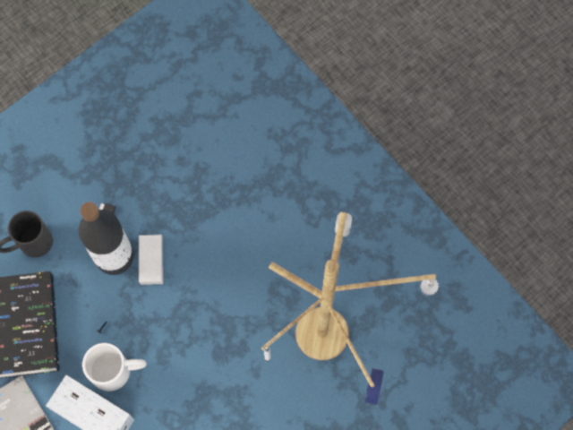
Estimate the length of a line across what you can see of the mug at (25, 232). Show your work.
Actual span ≈ 8.5 cm
Edges: (8, 230), (52, 237)
Span in pixels = √((52 - 8)² + (237 - 230)²) = 45 px
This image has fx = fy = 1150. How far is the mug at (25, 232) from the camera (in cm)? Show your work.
Distance from the camera = focal length · actual span / span in pixels = 1150 · 8.5 / 45 = 217.2 cm
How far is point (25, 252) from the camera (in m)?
2.209
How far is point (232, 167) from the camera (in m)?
2.295
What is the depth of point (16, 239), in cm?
221.1
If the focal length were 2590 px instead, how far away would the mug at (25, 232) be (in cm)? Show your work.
Distance from the camera = focal length · actual span / span in pixels = 2590 · 8.5 / 45 = 489.2 cm
